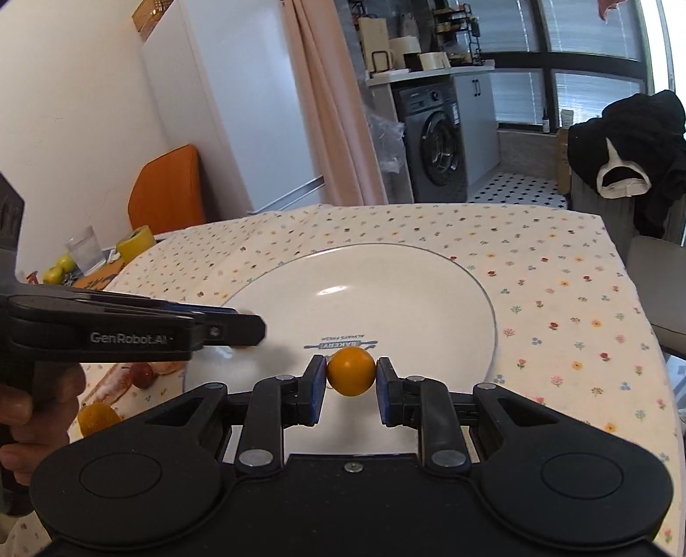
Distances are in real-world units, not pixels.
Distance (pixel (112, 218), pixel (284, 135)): 83.1 centimetres.
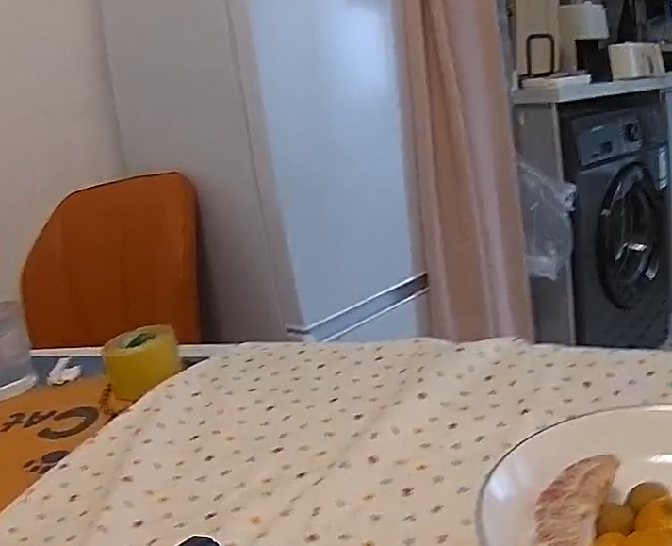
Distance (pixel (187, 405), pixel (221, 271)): 71.1 centimetres.
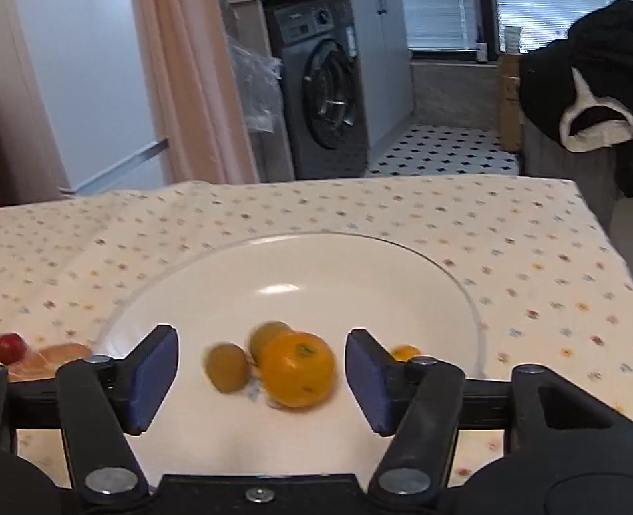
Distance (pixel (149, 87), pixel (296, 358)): 110.4 centimetres.
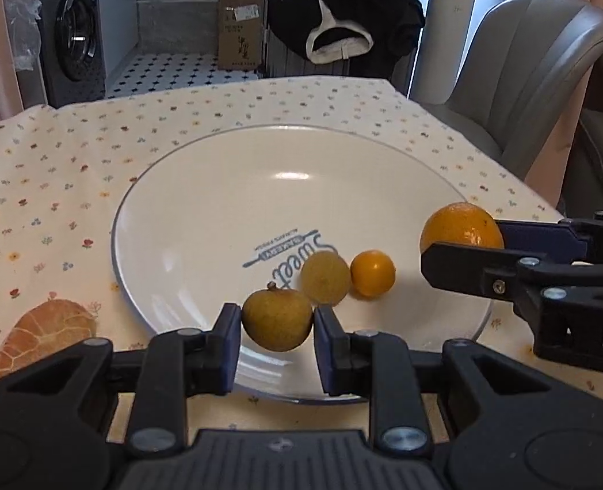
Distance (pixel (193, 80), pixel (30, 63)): 110.8 centimetres.
